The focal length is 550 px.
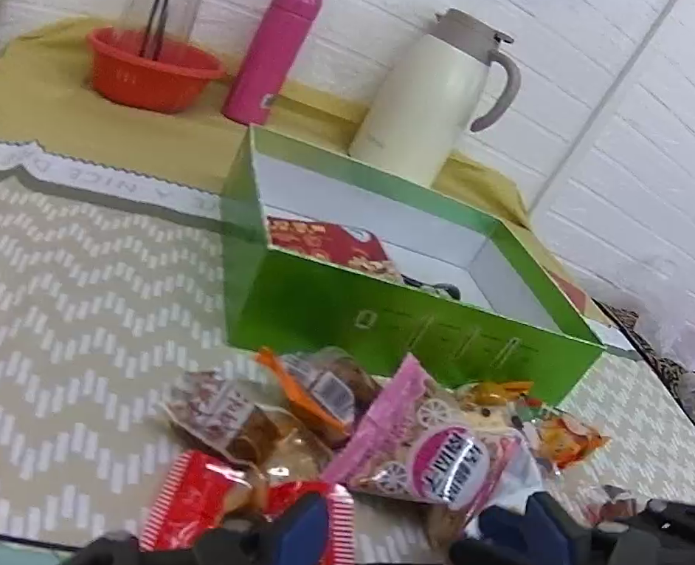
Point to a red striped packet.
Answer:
(189, 507)

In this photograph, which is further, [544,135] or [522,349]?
[544,135]

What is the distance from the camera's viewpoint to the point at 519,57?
805 mm

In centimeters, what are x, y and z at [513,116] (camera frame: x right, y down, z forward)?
(26.5, -28.5, 86.4)

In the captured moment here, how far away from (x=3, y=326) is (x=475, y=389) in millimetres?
303

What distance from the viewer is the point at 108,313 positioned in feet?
0.967

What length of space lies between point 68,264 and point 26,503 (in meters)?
0.169

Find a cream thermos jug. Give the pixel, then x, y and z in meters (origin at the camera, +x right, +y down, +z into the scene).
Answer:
(440, 93), at (0.116, -0.256, 0.701)

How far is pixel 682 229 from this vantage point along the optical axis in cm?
107.3

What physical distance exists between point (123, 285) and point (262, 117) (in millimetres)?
441

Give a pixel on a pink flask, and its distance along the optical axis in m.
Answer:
(271, 49), 0.652 m

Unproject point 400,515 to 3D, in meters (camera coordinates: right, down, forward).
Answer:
(0.025, 0.118, 0.263)

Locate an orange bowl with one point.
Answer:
[153, 63]

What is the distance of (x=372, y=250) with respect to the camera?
45.0 cm

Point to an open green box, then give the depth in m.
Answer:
(426, 322), 0.338 m

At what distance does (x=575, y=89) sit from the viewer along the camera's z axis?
2.792 ft

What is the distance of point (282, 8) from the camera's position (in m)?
0.628

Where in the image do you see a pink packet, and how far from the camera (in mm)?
[433, 462], 245 mm

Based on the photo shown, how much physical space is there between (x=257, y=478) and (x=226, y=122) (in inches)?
21.31

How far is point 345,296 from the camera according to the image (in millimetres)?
314

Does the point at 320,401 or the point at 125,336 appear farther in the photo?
the point at 125,336

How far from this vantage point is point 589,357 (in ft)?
1.303
